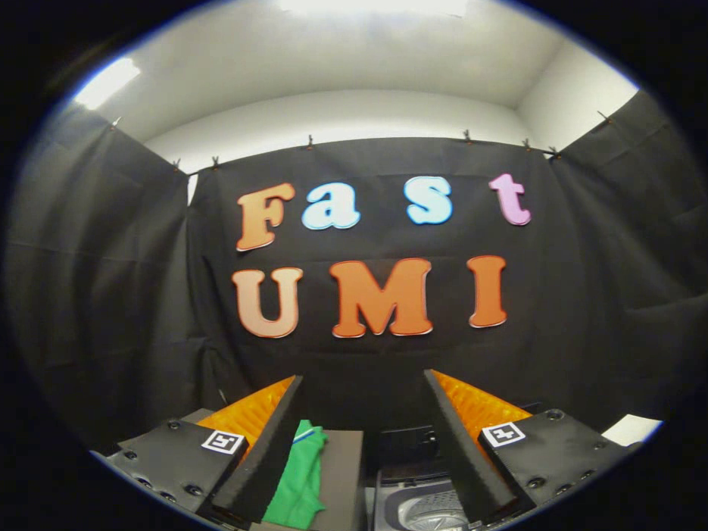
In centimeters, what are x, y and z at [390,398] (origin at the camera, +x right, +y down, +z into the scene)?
(14.4, 61.2, 85.6)

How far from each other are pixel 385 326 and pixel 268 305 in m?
0.500

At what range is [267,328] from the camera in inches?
38.99

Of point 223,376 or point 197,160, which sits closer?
point 223,376

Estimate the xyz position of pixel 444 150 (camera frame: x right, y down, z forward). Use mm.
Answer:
(445, -667, 1057)

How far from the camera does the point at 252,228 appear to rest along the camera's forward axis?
1072mm

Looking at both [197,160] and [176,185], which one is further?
[197,160]

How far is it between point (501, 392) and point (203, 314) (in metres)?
1.433

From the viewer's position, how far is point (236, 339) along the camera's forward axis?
3.356 feet

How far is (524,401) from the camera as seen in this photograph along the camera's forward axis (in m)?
0.758

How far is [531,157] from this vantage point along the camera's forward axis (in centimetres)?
99.1

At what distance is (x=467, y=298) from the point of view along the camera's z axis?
883 mm

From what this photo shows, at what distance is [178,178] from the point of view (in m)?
1.011

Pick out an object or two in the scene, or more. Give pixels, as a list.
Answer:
- ceiling light [105, 81]
- dark panel [404, 442]

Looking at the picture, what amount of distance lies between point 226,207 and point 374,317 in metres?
0.946

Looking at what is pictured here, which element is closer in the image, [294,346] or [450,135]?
[294,346]

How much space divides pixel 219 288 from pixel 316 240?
54.2cm

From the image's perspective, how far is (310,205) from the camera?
1062 mm
